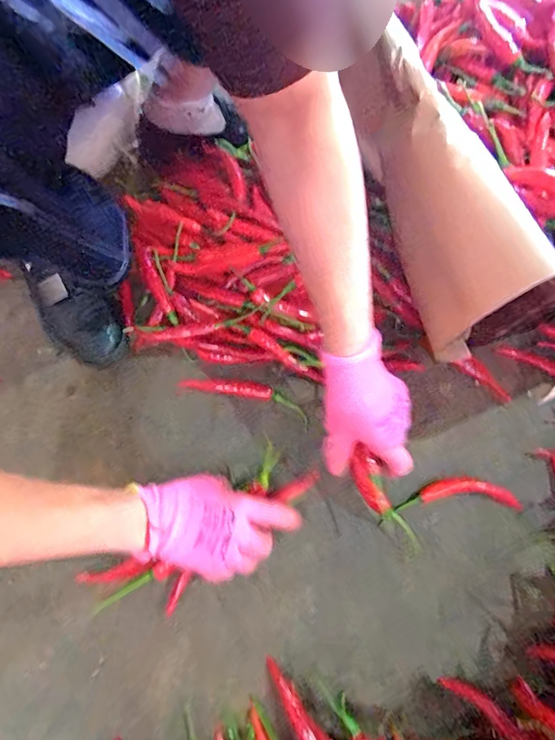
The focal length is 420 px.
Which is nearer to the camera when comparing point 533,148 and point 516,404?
point 533,148

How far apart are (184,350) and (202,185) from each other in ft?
0.758

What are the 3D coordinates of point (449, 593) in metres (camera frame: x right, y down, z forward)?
(0.184, 0.239, 0.452)

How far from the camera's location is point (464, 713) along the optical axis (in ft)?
1.316

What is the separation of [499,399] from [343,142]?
357 mm

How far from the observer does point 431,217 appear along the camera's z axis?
1.374ft

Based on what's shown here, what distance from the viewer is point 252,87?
0.308 m

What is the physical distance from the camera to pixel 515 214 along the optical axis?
355 mm

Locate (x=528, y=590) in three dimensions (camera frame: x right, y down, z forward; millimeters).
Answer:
(265, 233, 445)

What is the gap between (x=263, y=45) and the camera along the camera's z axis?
288mm

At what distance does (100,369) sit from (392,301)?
1.258 ft

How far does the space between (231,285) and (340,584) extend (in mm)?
373

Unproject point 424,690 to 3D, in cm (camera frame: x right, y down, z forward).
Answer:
(14.6, 31.8, 41.8)

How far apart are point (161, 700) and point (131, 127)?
0.715 meters

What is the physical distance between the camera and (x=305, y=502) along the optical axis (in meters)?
0.487

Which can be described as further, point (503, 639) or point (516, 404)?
point (516, 404)

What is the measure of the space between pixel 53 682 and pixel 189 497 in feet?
0.820

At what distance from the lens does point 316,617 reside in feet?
1.467

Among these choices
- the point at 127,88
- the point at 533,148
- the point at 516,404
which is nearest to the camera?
the point at 533,148

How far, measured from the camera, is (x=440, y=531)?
471mm

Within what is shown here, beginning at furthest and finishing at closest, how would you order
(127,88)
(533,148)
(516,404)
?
1. (127,88)
2. (516,404)
3. (533,148)

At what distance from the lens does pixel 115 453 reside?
0.507 meters

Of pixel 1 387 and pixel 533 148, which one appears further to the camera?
pixel 1 387
